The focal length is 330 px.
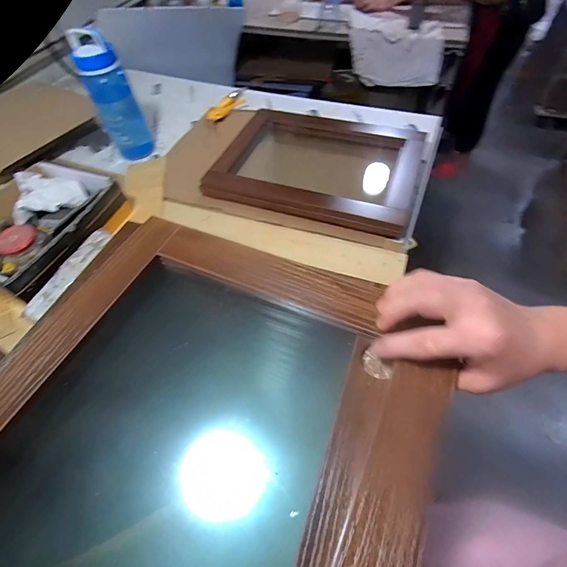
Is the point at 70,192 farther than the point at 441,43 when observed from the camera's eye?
No

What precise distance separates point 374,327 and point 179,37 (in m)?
1.66

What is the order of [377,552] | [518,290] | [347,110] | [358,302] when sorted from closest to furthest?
[377,552]
[358,302]
[347,110]
[518,290]

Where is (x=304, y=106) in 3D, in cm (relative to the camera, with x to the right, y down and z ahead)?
(6.9, -57.7, 106.3)

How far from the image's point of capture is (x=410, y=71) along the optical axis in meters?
1.36

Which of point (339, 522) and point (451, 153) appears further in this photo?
point (451, 153)

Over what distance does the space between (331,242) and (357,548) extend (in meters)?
0.55

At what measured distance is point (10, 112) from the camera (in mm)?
936

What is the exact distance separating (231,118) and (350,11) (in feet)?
2.78

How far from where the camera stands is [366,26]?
1380 millimetres

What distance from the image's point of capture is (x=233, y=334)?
0.83m

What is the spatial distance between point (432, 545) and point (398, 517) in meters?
0.22

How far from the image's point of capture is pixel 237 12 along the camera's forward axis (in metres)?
1.41

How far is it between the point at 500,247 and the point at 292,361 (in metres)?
1.64

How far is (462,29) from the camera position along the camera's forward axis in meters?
1.32

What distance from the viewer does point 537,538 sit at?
324 millimetres

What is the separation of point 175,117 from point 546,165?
232.8cm

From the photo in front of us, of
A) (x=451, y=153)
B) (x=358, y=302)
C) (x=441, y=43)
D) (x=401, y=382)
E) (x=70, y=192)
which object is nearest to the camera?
(x=401, y=382)

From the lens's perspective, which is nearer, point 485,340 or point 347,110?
point 485,340

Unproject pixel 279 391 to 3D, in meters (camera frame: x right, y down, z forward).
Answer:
(-0.009, 0.278, 0.841)

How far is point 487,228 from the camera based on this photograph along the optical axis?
75.96 inches

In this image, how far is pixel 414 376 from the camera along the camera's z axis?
252 millimetres

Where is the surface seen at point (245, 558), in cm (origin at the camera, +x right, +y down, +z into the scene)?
(-8.3, 59.8, 71.0)
